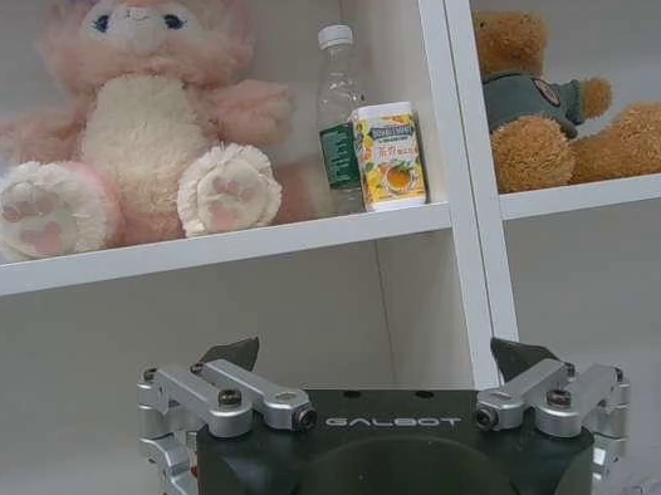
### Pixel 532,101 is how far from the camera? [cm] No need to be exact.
46

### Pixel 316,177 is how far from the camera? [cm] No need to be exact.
49

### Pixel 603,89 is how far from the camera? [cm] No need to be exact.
51

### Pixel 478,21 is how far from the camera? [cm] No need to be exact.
50

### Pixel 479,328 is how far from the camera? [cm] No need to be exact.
34

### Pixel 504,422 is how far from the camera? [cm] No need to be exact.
12

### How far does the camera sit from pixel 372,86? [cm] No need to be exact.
47

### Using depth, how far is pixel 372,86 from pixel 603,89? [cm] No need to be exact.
25

